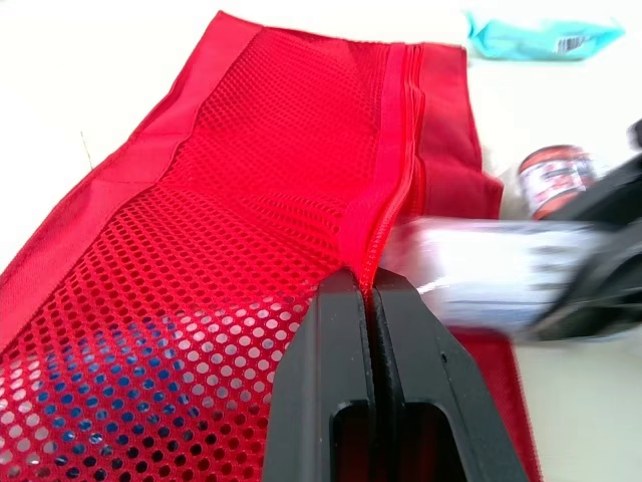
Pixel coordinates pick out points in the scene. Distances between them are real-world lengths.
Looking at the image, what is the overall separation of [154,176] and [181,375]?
100 mm

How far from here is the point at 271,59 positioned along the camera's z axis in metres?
0.224

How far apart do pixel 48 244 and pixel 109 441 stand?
0.091 metres

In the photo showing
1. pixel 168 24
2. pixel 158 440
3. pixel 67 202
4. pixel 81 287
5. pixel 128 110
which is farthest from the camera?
pixel 168 24

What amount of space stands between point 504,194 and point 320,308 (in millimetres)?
144

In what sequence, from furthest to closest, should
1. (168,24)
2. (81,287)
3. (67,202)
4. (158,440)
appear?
(168,24) → (67,202) → (81,287) → (158,440)

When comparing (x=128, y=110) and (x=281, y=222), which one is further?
(x=128, y=110)

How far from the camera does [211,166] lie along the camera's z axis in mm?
172

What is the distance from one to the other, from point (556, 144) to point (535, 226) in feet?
0.358

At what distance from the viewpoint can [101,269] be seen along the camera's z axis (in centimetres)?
12.9

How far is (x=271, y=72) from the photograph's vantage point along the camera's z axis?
216mm

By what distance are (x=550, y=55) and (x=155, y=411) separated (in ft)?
1.043

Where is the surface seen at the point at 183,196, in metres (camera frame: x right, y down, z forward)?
(-0.056, -0.018, 0.158)

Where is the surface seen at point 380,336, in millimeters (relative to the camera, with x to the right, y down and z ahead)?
(10, 16, 67)

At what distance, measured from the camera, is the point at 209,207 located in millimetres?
151

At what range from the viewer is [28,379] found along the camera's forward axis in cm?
9.9

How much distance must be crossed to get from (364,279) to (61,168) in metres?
0.186

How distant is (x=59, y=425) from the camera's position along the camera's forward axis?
9.3 cm

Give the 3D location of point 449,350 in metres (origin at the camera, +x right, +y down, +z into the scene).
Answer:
(0.021, 0.018, 0.064)

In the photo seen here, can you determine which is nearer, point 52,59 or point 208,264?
point 208,264

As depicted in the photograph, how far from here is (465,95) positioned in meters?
0.228

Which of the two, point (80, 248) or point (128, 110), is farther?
point (128, 110)

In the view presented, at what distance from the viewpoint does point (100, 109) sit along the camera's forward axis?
0.234 meters
